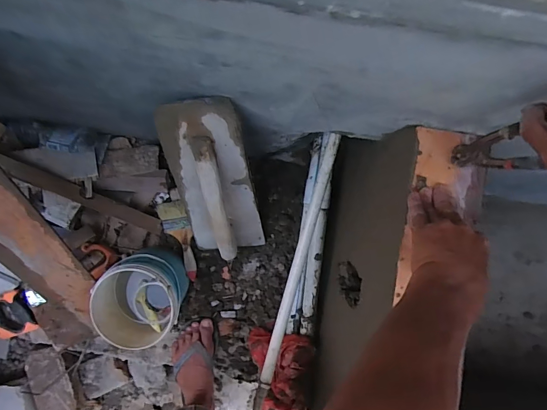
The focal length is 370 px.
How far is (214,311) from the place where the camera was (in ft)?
3.027

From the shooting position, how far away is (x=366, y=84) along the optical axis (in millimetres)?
421

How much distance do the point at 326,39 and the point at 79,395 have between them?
1.062 m

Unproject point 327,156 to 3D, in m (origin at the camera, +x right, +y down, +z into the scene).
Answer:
(0.095, -0.086, 0.668)

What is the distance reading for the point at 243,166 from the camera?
2.130ft

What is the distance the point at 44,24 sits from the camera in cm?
37.2

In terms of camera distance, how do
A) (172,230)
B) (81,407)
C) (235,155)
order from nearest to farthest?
(235,155) < (172,230) < (81,407)

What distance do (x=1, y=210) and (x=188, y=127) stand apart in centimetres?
31.7

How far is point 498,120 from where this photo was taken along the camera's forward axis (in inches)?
18.46

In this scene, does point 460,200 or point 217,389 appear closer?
point 460,200

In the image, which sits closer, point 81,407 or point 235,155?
point 235,155

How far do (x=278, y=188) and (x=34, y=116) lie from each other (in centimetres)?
59.4

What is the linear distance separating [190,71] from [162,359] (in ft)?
2.497

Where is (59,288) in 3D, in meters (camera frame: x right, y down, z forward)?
(-0.433, 0.170, 0.705)

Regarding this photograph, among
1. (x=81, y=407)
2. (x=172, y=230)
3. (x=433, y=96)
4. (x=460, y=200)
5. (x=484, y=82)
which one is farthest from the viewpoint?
(x=81, y=407)

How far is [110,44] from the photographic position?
15.75 inches

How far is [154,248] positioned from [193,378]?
33.6cm

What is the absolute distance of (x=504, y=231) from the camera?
0.973 meters

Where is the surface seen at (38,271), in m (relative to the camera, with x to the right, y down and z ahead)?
(-0.437, 0.123, 0.644)

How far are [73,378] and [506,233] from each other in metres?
1.172

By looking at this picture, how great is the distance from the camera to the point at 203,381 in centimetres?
88.7

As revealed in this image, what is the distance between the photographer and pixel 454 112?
0.464 metres
